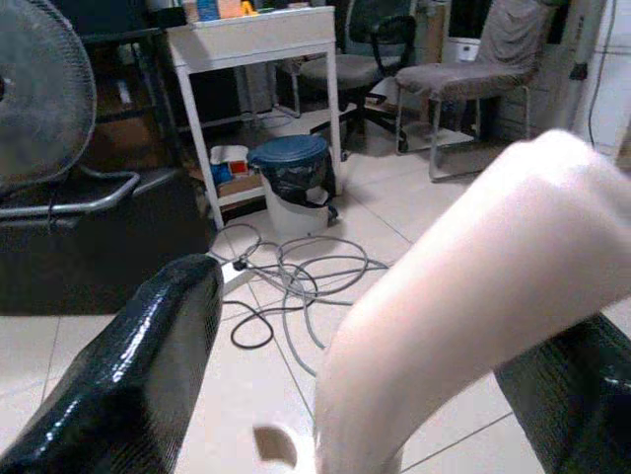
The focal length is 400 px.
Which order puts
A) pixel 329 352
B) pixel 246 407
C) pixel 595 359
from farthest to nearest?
pixel 246 407, pixel 329 352, pixel 595 359

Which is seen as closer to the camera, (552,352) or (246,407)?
(552,352)

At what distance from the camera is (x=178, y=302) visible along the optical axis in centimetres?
7.3

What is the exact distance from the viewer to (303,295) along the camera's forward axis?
114.2 centimetres

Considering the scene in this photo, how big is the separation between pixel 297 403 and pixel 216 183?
0.913m

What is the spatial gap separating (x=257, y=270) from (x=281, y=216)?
206 mm

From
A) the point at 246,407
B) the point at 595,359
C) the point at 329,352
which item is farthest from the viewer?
the point at 246,407

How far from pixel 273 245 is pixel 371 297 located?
1.326 metres

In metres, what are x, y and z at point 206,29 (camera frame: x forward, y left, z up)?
(1.222, 0.334, 0.631)

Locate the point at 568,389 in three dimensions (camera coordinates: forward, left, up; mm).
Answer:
(66, -42, -26)

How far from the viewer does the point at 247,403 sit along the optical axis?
87.5cm

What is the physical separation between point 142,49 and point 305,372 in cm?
105.4

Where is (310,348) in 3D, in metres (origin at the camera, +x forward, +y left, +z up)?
(0.978, 0.012, -0.280)

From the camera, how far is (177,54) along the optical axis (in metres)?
1.219

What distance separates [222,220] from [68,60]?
0.699 meters

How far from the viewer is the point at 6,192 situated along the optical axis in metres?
1.176

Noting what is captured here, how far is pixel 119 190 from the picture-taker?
1.082 meters

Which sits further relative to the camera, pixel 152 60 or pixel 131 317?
pixel 152 60

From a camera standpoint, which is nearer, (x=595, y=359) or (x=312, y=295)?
(x=595, y=359)

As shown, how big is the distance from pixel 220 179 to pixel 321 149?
1.497ft

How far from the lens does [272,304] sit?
112.7 centimetres

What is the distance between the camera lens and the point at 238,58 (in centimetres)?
129.4

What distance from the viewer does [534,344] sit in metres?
0.065
